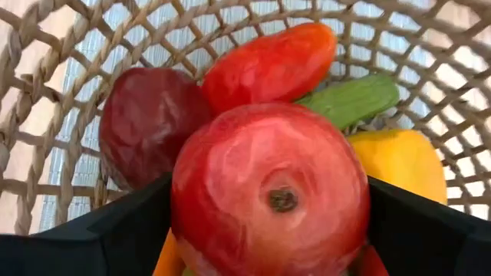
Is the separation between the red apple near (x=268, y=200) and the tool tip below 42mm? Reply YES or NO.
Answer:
YES
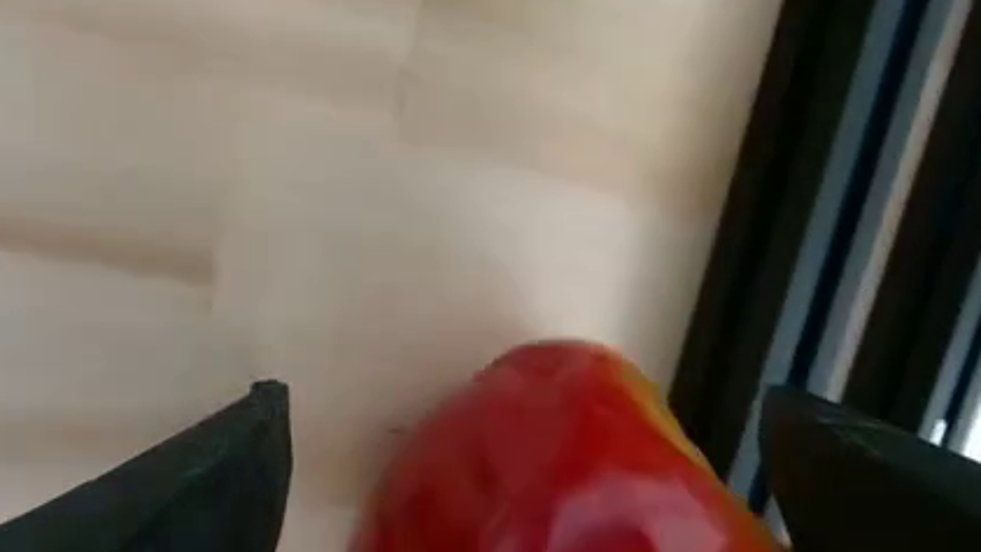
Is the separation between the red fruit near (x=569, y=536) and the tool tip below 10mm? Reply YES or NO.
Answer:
NO
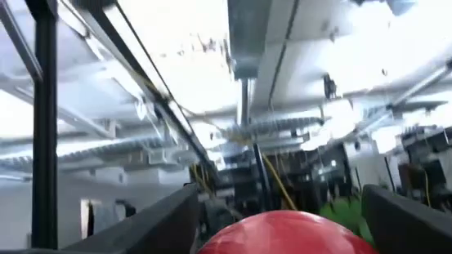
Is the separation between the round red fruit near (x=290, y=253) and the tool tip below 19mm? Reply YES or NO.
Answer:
NO
